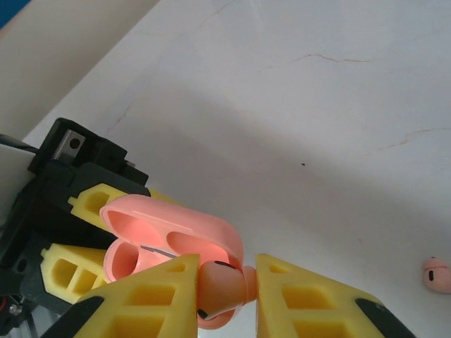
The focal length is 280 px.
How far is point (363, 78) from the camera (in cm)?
29.0
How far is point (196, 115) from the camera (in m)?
0.368
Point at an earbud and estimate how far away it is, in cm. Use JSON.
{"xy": [437, 274], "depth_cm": 18.2}
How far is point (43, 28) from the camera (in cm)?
52.9
